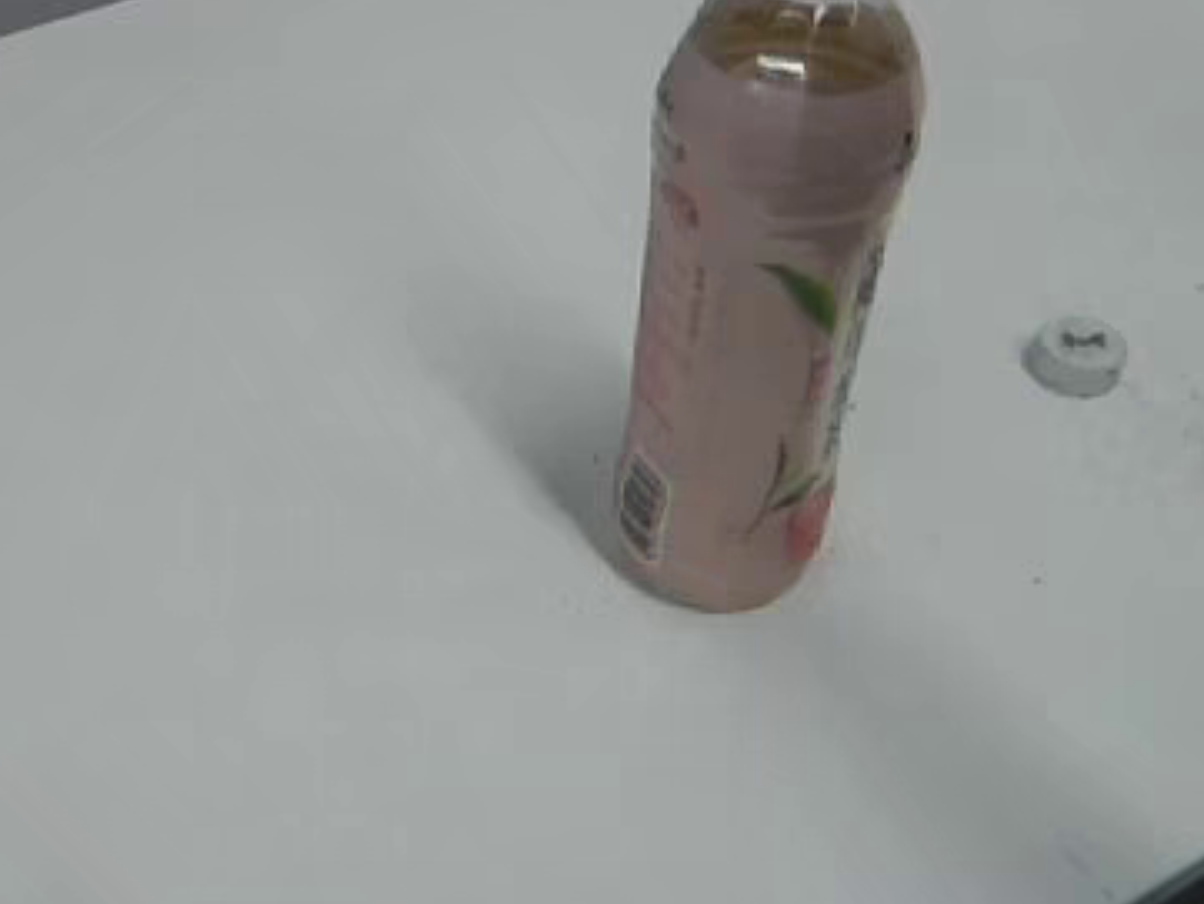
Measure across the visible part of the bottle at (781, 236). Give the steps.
Real size ≈ 5.3 cm
Edges: (650, 222), (883, 247)
Apparent size = √((883 − 650)² + (247 − 222)²) = 234 px
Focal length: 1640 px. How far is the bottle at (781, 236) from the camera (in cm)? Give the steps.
Depth = focal length × real size ÷ apparent size = 1640 × 5.3 ÷ 234 = 37.1 cm
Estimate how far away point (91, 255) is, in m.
0.581
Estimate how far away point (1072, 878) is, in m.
0.404
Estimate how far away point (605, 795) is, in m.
0.422
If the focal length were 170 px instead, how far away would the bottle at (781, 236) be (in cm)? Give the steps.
Depth = focal length × real size ÷ apparent size = 170 × 5.3 ÷ 234 = 3.9 cm
